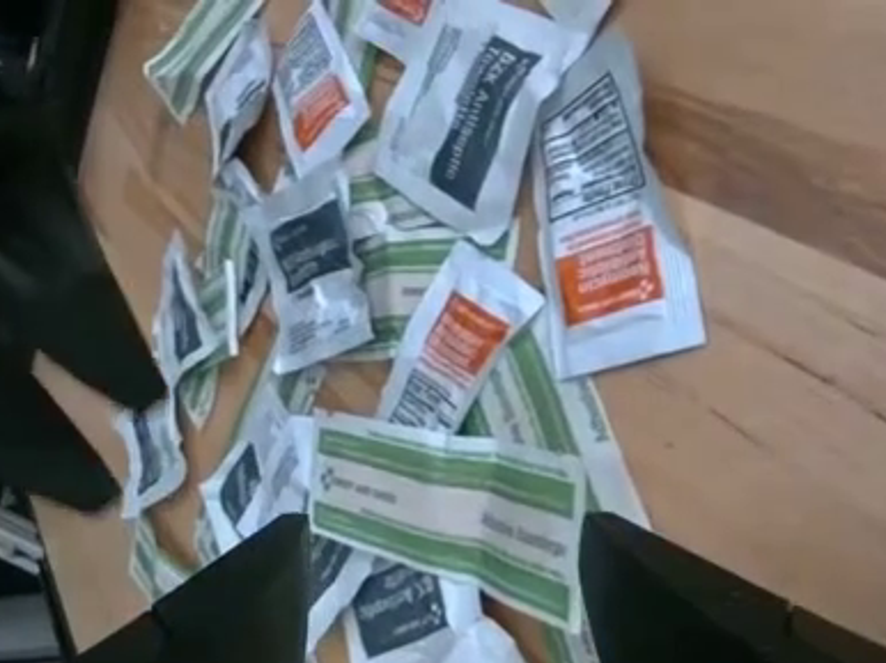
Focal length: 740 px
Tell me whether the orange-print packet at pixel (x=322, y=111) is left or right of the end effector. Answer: left
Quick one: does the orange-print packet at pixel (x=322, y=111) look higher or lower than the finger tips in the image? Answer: Higher.
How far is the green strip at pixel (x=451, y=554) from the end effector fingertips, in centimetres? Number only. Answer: 6.5
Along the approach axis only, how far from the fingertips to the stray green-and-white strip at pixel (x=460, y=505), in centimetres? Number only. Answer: 5.7
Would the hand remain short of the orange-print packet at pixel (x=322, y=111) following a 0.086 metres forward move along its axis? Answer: Yep.
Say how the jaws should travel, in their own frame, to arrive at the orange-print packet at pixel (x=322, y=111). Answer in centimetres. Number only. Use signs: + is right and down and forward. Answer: [-2.9, -6.2, 14.8]
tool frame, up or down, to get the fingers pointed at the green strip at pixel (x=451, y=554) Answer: down
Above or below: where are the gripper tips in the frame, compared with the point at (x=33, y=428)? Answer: Below.
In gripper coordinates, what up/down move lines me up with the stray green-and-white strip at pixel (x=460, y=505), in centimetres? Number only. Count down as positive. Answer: 2.5
